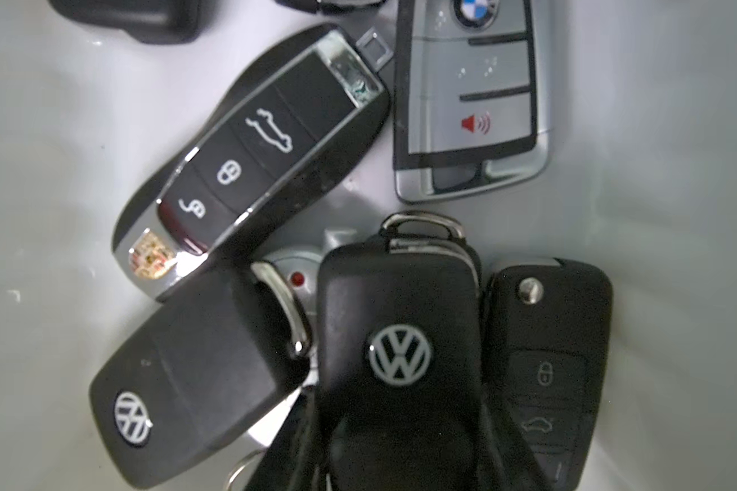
**If you pan a magnifier downward starting at the photo's top edge, which of the black car key at (398, 369) or the Porsche-style fob at (252, 161) does it pass over first?**
The Porsche-style fob.

**If you scatter-plot the objects' pixel coordinates on matplotlib's default y-up axes without inverting them, which of the Porsche-style fob at (252, 161) or the black car key at (398, 369) is plotted lower?**
The Porsche-style fob.

**If this photo were flipped top to bottom, would the silver BMW fob at (472, 78) appear to the left or right of the Porsche-style fob at (252, 161)?**
Right.

**Nudging the Porsche-style fob at (252, 161) so it sits further from the image's vertical centre line means moving it which way, right or left?**
Left.

